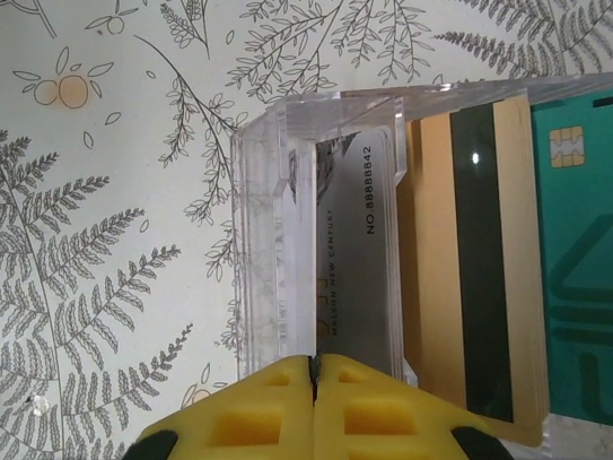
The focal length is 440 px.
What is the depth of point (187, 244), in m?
0.166
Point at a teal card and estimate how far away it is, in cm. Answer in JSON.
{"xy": [601, 140], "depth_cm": 11.8}
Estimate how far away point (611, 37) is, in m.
0.183
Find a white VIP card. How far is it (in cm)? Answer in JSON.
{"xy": [352, 315], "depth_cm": 12.9}
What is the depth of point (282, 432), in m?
0.063
